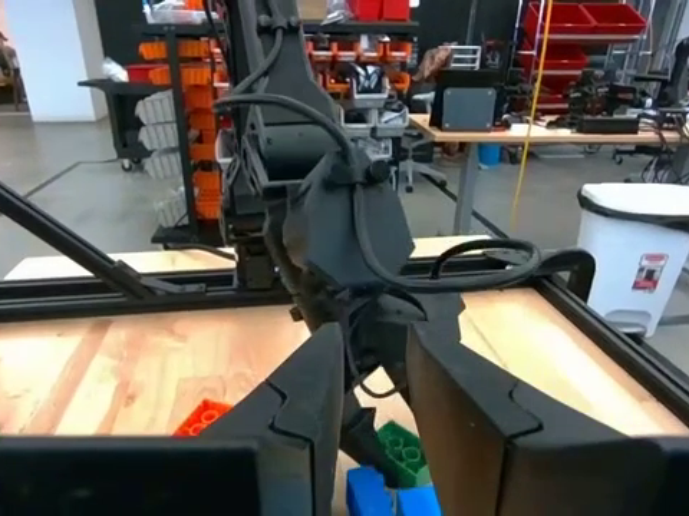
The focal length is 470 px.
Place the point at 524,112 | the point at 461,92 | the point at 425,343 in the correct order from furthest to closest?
the point at 524,112, the point at 461,92, the point at 425,343

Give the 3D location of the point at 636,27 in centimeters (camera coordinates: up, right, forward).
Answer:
(200.5, 253.6, 409.7)

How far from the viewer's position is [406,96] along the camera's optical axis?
2.18 m

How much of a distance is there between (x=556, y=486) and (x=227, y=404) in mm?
372

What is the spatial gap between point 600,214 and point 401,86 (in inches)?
39.08

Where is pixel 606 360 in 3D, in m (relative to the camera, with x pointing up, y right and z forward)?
(-0.106, 0.271, 0.487)

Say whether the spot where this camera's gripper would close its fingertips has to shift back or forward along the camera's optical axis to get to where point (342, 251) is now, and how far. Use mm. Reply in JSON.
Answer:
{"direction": "forward", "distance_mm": 137}

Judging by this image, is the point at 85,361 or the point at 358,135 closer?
the point at 85,361

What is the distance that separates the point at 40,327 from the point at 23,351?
0.155 ft

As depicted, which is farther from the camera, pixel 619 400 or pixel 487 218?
pixel 487 218

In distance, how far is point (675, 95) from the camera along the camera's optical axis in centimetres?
269.7

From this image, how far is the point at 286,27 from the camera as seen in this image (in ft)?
1.13

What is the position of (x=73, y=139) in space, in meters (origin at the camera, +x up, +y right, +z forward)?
(1.201, -2.742, 4.577)

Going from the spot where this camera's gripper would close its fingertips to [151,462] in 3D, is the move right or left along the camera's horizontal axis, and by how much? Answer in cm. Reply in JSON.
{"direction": "left", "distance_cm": 2.1}

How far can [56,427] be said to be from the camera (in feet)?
1.26

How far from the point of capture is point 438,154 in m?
4.20

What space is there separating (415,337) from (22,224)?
529mm

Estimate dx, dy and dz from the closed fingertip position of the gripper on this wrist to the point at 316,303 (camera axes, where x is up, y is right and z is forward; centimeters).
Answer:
(-1.1, -2.5, 19.5)

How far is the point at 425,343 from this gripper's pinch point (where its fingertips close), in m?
0.02

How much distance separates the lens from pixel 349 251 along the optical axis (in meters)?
0.25

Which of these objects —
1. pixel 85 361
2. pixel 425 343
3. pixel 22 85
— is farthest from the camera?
pixel 22 85

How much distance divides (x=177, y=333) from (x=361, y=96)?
1716 mm

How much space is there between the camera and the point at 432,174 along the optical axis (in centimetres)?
389.0

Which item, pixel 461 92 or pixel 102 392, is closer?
pixel 102 392

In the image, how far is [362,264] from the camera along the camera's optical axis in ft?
0.82

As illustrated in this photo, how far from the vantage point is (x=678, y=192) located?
6.127ft

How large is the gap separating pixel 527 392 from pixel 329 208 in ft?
0.61
